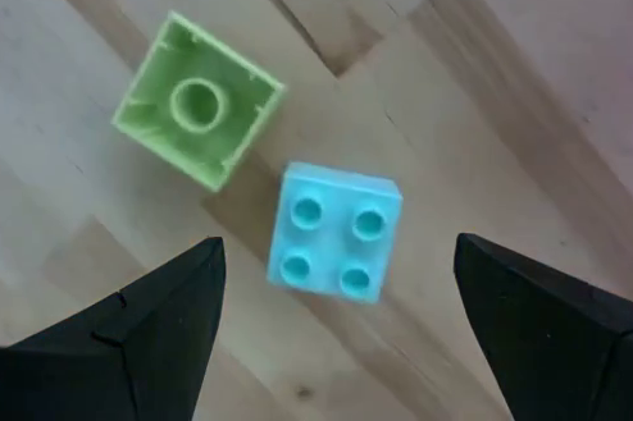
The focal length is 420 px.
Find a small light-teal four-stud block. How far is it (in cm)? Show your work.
Pixel: (341, 205)
Endpoints: (276, 221), (392, 243)
Size in pixels = √((392 - 276)² + (243 - 221)²) = 118 px
Physical size ≈ 3.1 cm
Depth = focal length · physical size / size in pixels = 420 · 3.1 / 118 = 11.0 cm
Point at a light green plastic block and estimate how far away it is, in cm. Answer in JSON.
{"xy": [199, 105], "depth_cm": 10.7}
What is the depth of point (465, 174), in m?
0.124
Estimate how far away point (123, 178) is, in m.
0.131
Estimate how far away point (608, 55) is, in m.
0.114
